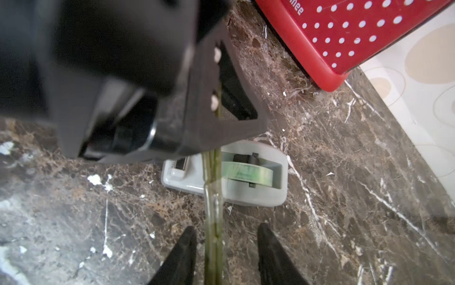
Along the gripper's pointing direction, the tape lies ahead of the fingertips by 4.3 cm.
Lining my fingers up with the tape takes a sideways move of 1.1 cm right.
